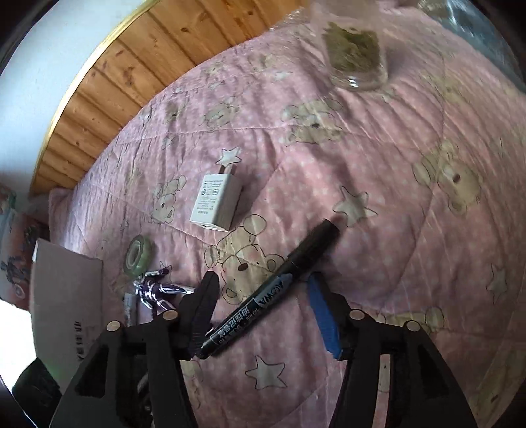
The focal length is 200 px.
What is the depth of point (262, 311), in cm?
11.9
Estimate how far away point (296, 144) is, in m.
0.156
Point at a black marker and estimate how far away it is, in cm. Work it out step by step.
Location: (273, 290)
Opposite edges: (260, 285), (277, 302)
Apparent span = √((277 − 260)² + (302 − 285)²) = 24 px
Real span ≈ 1.5 cm
Distance from the camera = focal length × real span ÷ apparent span = 200 × 1.5 ÷ 24 = 12.5 cm
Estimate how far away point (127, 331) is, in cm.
6.3
